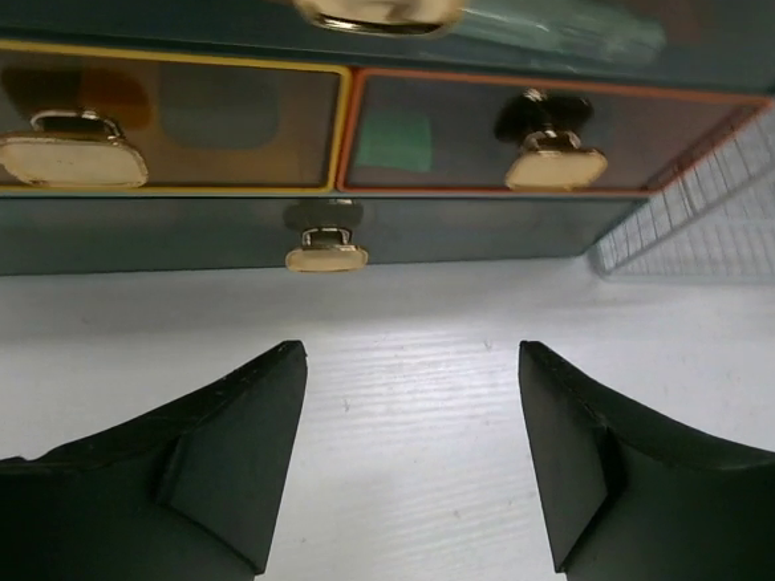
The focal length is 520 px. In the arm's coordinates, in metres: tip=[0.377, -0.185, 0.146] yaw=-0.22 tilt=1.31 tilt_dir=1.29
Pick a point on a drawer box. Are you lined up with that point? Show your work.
Drawer box: at (426, 131)
Spot straight below the gripper: (355, 427)
Gap right in the image ≈ 0.006 m
Gap up in the image ≈ 0.086 m
Image right, in the arm's axes = (cos(yaw), sin(yaw)) = (cos(-0.22), sin(-0.22)) = (0.976, -0.218)
Image up, in the arm's axes = (-sin(yaw), cos(yaw)) = (0.218, 0.976)
Move = gap right · image right + gap up · image up = 0.006 · (0.976, -0.218) + 0.086 · (0.218, 0.976) = (0.025, 0.083) m
Goal = tip + move = (0.377, -0.185) + (0.025, 0.083) = (0.402, -0.102) m
Distance to move = √(0.025² + 0.083²) = 0.087 m
Lined up (within 0.02 m)? 0.087 ≥ 0.02, so no
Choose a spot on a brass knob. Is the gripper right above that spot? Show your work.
Brass knob: at (74, 149)
Spot straight below the gripper: (355, 427)
Gap right in the image ≈ -0.102 m
Gap up in the image ≈ 0.056 m
Image right, in the arm's axes = (cos(yaw), sin(yaw)) = (cos(-0.22), sin(-0.22)) = (0.976, -0.218)
Image up, in the arm's axes = (-sin(yaw), cos(yaw)) = (0.218, 0.976)
Move = gap right · image right + gap up · image up = -0.102 · (0.976, -0.218) + 0.056 · (0.218, 0.976) = (-0.087, 0.077) m
Goal = tip + move = (0.377, -0.185) + (-0.087, 0.077) = (0.290, -0.108) m
Distance to move = √((-0.087)² + 0.077²) = 0.116 m
Lined up (within 0.02 m)? 0.116 ≥ 0.02, so no
